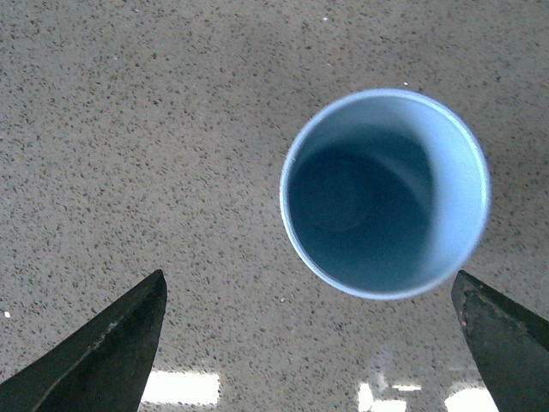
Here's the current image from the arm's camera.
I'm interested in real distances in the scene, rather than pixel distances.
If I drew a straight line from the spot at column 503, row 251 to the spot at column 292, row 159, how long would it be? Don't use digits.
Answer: nineteen centimetres
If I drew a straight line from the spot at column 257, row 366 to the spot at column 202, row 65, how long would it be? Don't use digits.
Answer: twenty-one centimetres
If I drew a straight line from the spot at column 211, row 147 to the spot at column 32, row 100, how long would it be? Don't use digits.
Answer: thirteen centimetres
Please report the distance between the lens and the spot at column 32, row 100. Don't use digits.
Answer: twenty-three centimetres
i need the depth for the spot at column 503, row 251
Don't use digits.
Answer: twenty-three centimetres
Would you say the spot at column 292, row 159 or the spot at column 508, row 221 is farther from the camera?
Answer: the spot at column 508, row 221
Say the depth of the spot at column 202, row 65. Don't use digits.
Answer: twenty-three centimetres
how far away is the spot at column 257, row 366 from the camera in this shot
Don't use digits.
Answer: twenty-three centimetres
